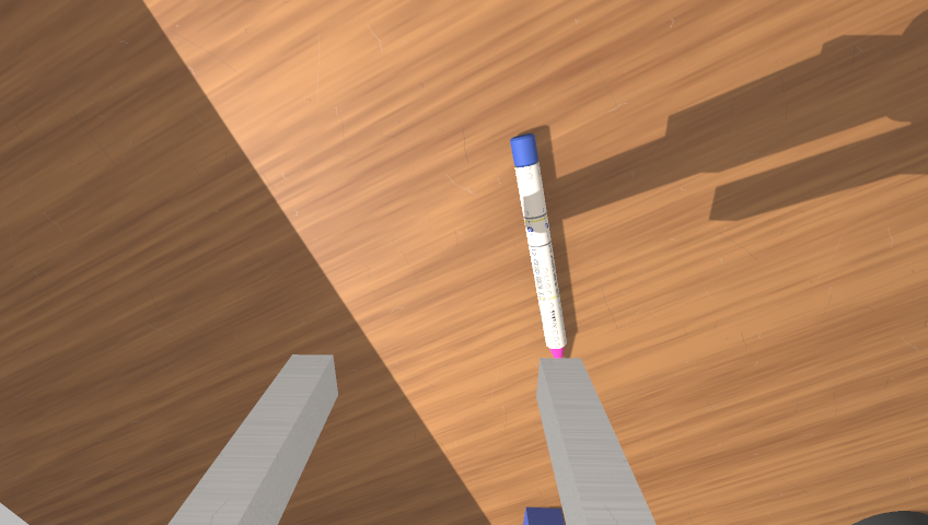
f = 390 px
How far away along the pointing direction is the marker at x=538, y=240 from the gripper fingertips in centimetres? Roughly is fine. 9 cm
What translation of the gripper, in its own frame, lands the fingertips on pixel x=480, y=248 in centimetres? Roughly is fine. 2 cm right, 1 cm up, 10 cm forward
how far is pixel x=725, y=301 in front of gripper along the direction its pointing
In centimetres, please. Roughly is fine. 10 cm
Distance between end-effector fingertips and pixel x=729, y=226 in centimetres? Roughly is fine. 18 cm
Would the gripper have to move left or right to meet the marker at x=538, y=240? Right
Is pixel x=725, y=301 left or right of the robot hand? Right
